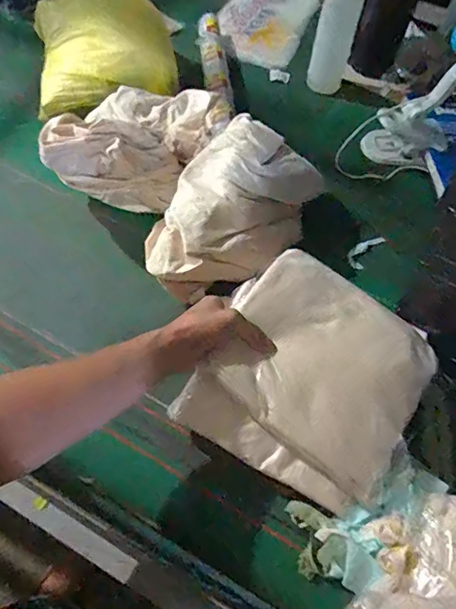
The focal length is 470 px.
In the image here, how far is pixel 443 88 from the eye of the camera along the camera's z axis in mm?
796

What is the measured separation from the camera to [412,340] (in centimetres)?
55.6

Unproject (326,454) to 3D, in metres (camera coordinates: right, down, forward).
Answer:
(0.107, 0.164, 0.518)

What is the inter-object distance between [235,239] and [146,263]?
0.406 feet

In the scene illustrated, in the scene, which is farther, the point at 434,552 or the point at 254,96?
the point at 254,96

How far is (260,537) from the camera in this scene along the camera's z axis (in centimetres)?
53.7

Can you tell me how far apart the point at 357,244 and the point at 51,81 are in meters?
0.601

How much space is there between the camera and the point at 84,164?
640mm

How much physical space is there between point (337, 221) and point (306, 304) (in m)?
0.260

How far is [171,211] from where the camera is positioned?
63.1 cm

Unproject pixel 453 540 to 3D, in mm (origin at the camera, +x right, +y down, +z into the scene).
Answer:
(228, 239, 480)

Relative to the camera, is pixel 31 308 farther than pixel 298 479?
Yes

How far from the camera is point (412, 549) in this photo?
485mm

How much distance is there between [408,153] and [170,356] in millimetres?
620

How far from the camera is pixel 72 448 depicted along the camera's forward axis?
55.0cm

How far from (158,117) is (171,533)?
596 millimetres

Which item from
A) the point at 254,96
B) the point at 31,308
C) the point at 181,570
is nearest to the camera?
the point at 181,570

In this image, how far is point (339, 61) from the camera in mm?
933

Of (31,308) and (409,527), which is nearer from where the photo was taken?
(409,527)

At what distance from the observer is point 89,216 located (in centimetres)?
75.5

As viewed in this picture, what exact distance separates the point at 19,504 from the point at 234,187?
18.10 inches

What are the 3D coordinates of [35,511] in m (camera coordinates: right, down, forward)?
(-0.219, 0.236, 0.539)

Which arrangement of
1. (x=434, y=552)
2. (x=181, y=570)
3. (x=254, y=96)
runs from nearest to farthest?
(x=434, y=552)
(x=181, y=570)
(x=254, y=96)
